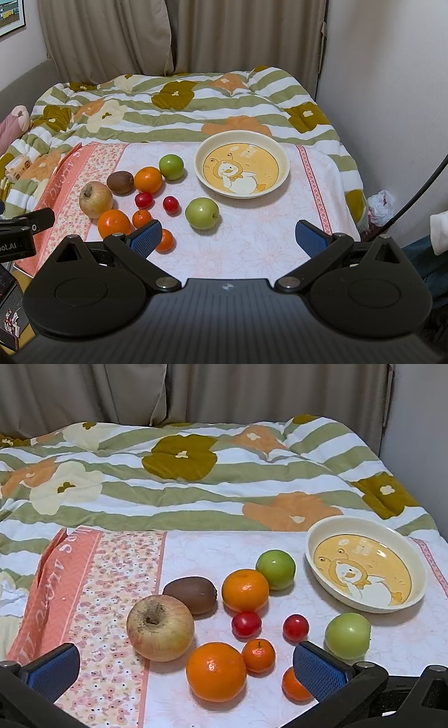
Which is closer to the camera if you compare the kiwi at column 191, row 595 and the striped flowered quilt at column 146, row 474?
kiwi

Could you figure out which of the large apple at column 160, row 628 and the surface at column 146, row 386 is farther away?
surface at column 146, row 386

Tell me the distance between the camera and the surface at column 167, row 604. Report lengths in cm.
33.7

